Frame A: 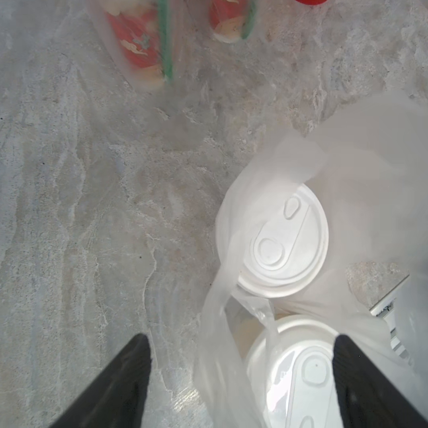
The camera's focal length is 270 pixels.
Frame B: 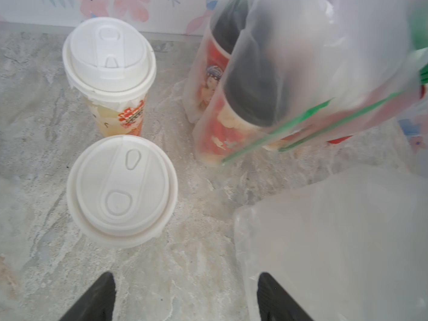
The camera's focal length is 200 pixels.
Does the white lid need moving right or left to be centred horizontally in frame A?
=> Left
